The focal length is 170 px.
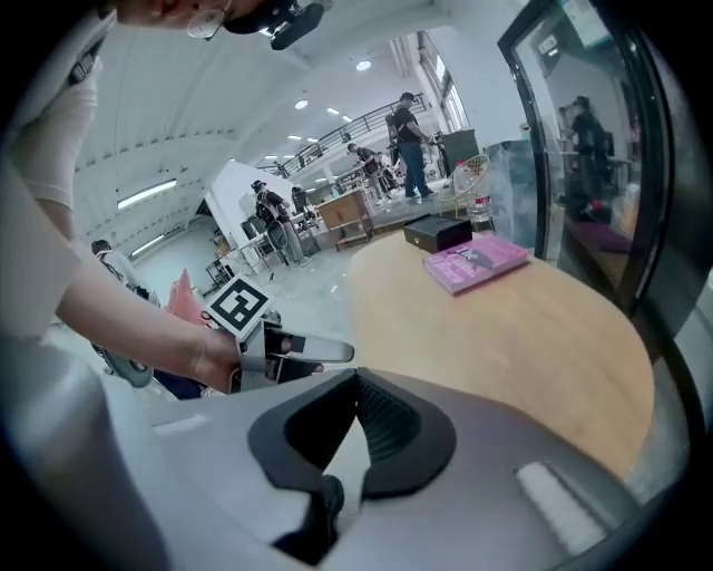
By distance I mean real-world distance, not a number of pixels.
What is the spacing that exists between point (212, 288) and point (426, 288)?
6652mm

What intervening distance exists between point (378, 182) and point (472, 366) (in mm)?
4372

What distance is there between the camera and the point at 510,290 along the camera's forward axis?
0.922 ft

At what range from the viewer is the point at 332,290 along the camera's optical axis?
1628 mm

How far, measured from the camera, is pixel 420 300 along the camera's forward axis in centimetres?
37.5

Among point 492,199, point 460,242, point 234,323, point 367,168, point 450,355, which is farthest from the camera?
point 367,168

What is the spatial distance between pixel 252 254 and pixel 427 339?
4.607 meters

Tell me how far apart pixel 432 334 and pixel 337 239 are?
2.609 m

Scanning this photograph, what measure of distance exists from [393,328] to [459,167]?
2.166 meters

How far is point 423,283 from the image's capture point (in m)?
0.423

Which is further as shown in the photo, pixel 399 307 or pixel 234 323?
pixel 399 307

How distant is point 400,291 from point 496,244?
1.001 ft

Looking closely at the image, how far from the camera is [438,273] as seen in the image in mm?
398

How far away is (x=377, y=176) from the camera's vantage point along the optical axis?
11.839 ft

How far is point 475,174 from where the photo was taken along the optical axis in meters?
1.333

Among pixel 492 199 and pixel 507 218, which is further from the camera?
pixel 492 199

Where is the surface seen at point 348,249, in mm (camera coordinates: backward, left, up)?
(-2616, 123, 559)

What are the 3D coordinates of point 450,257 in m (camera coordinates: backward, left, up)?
(-0.420, -0.258, 0.075)

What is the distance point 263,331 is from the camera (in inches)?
6.64

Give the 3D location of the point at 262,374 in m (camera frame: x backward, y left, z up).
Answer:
(-0.167, 0.108, -0.104)

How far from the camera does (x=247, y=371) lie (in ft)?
0.531

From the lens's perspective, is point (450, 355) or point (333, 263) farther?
point (333, 263)

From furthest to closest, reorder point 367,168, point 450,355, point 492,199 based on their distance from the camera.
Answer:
point 367,168
point 492,199
point 450,355
